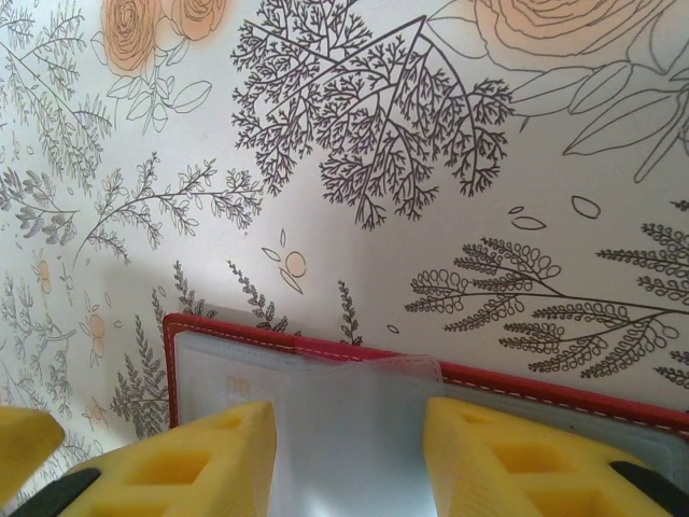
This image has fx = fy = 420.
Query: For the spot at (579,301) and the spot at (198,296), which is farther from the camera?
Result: spot at (198,296)
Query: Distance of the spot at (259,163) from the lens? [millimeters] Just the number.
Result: 122
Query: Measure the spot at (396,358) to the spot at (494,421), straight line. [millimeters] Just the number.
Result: 29
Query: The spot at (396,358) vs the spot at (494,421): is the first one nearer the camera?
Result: No
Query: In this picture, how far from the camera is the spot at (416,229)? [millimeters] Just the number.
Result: 96
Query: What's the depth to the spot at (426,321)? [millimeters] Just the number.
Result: 97
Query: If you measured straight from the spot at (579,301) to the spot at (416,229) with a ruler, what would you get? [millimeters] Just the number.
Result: 36
